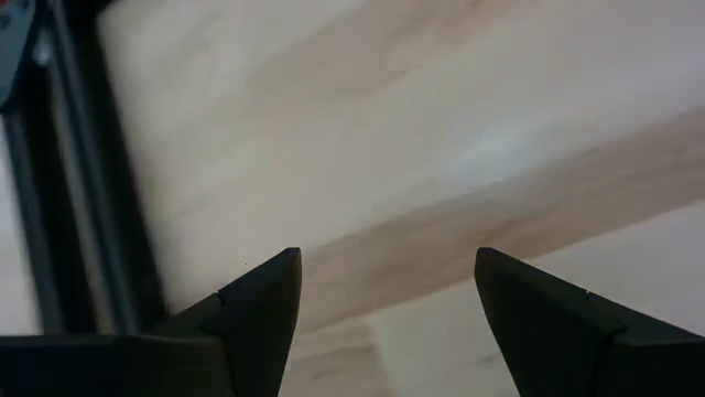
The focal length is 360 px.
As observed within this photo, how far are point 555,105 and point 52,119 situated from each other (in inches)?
11.02

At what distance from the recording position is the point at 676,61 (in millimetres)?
121

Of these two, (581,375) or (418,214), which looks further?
(418,214)

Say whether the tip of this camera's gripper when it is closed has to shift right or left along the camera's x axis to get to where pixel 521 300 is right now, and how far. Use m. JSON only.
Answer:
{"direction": "right", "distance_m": 0.028}

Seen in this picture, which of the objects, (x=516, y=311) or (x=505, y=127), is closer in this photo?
(x=516, y=311)

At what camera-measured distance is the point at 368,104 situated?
160 mm

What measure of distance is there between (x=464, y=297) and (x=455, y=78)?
0.291ft

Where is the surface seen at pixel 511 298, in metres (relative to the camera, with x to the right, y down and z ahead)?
(0.038, 0.023, 0.086)

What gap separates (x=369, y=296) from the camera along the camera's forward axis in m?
0.15

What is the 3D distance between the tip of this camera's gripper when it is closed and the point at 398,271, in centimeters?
4.2

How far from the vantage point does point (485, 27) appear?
0.14m

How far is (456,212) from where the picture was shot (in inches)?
5.65

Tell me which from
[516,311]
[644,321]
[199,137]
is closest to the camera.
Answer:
[644,321]

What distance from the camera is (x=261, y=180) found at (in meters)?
0.18

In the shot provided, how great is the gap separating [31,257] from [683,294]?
31.0 cm

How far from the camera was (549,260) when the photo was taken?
0.13 metres

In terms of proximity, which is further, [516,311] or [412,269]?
[412,269]

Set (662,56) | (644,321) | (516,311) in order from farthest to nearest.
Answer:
(662,56), (516,311), (644,321)

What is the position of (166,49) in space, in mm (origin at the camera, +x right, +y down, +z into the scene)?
(-111, -89, 207)

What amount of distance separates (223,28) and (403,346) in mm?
186

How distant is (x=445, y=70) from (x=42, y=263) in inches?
9.50

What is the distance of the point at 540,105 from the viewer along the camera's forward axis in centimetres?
13.5

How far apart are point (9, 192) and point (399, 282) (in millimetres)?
255

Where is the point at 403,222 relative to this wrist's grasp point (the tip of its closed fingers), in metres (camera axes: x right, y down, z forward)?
(0.010, -0.011, 0.041)

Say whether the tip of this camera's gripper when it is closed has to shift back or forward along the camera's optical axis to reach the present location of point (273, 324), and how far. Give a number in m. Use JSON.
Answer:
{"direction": "back", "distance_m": 0.028}

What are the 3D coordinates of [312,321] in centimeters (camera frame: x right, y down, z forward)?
(-2.0, 5.4, 16.2)

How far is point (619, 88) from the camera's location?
127mm
